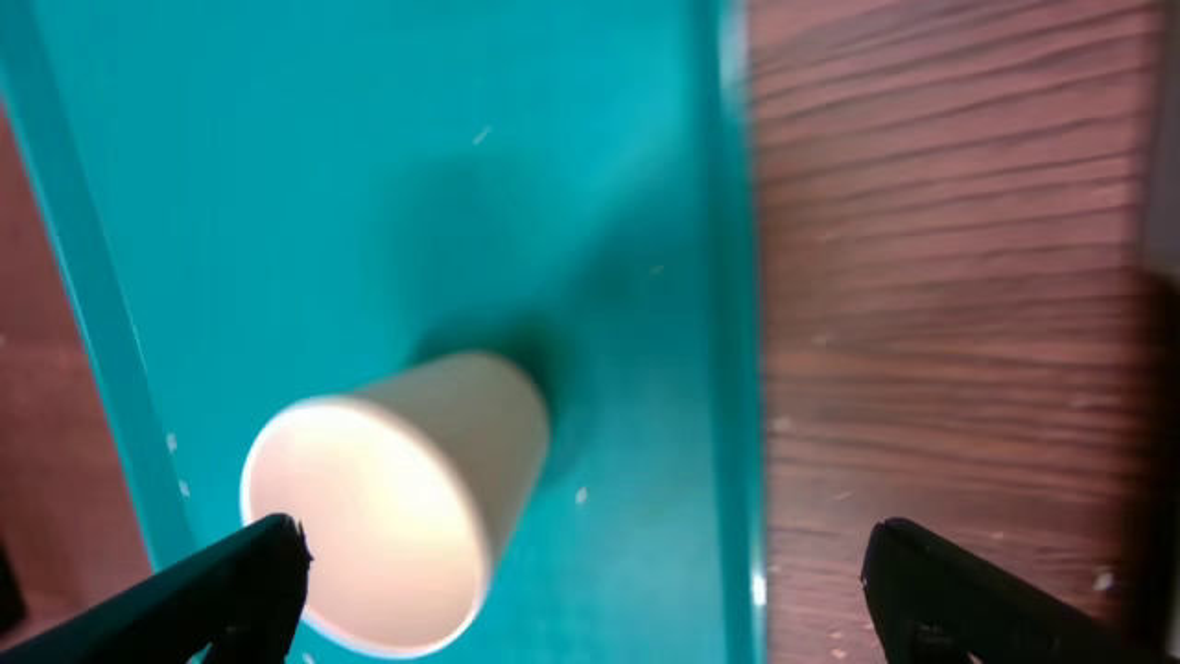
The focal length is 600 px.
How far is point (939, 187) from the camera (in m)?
0.183
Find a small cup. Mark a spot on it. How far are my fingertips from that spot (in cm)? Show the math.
Where the fingertips would meet: at (583, 549), depth: about 9.5 cm
Small cup: at (365, 445), depth: about 16.0 cm
Forward = object depth - fingertip depth = 16.0 - 9.5 = 6.5 cm
Right of the fingertips: about -5.9 cm
Down from the fingertips: about -0.4 cm
Total distance = sqrt(forward^2 + right^2 + down^2) = sqrt(6.5^2 + (-5.9)^2 + (-0.4)^2) = 8.8 cm
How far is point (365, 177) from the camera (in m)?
0.230
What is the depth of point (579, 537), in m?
0.245
